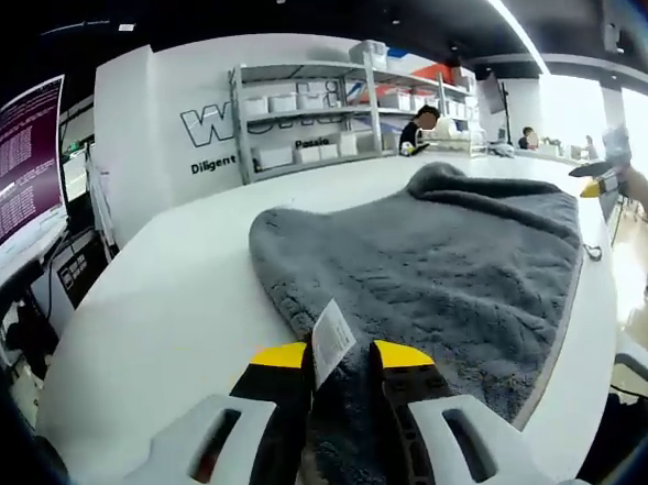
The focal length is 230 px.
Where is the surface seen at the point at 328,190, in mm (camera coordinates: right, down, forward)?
(10, -130, 577)

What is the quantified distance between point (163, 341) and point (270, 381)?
0.147m

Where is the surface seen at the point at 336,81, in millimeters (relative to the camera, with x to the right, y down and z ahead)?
(128, -2174, 2624)

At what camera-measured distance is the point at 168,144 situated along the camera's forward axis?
1.940 meters

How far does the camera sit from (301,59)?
2.313 metres

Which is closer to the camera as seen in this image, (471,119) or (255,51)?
(255,51)

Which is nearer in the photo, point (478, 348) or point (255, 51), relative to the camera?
point (478, 348)

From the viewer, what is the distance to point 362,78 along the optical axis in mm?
2632

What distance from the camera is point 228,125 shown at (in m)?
2.222

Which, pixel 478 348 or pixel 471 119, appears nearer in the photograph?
pixel 478 348

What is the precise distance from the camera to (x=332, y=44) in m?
2.408

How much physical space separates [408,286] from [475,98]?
5.539m

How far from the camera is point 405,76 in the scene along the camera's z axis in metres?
2.444

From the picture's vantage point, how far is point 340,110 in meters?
2.248

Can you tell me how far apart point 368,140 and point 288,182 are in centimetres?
224.6

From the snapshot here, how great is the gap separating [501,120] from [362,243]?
568.1 centimetres

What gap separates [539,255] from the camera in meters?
0.160
